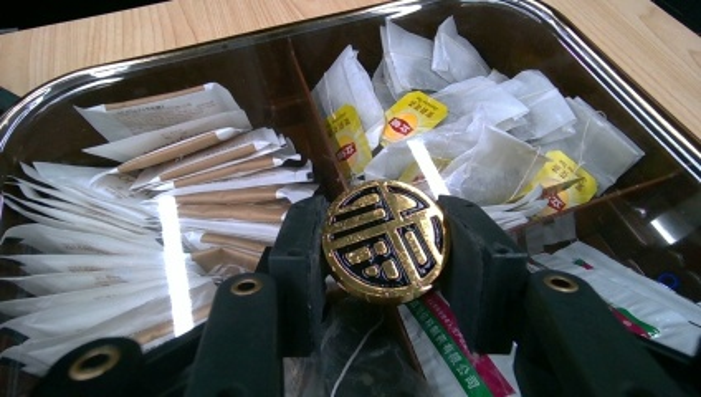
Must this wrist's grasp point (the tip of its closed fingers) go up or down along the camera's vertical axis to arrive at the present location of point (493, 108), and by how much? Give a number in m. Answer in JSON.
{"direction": "up", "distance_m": 0.045}

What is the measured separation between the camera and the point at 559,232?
152 millimetres

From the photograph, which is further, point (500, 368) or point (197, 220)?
point (197, 220)

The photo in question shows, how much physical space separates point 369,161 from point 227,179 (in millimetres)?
62

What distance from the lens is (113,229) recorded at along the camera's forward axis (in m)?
0.13

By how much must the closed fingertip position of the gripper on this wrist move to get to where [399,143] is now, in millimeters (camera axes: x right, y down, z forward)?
(11, -28, 30)

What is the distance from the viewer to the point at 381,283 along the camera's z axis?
78 millimetres

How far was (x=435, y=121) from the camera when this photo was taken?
0.506ft

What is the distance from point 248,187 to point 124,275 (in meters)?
0.05

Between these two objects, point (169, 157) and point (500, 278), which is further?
point (169, 157)

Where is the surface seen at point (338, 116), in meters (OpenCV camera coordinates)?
(-0.005, -0.038, 0.167)

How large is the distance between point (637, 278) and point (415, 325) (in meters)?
0.09

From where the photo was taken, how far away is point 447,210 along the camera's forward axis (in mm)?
87

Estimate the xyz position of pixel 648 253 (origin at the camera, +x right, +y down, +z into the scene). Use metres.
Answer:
(0.128, 0.024, 0.153)

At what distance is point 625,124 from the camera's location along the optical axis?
0.495ft

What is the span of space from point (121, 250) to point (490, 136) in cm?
14.3

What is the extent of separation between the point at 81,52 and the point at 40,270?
8.34 inches

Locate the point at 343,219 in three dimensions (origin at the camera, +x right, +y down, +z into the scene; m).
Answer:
(-0.002, 0.005, 0.088)

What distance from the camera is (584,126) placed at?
6.19 inches

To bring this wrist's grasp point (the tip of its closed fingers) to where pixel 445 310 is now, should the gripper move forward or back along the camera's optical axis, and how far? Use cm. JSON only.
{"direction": "forward", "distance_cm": 2.3}

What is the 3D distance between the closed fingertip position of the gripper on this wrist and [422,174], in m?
0.04

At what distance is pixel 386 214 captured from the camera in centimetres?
8.7

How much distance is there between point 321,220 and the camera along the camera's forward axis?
91 millimetres

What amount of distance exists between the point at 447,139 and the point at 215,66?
0.372 feet

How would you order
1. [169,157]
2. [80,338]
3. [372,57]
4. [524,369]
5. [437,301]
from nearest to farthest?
1. [524,369]
2. [80,338]
3. [437,301]
4. [169,157]
5. [372,57]

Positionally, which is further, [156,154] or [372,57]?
[372,57]

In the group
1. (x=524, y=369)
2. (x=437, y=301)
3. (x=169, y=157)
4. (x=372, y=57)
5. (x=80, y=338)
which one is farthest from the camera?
(x=372, y=57)
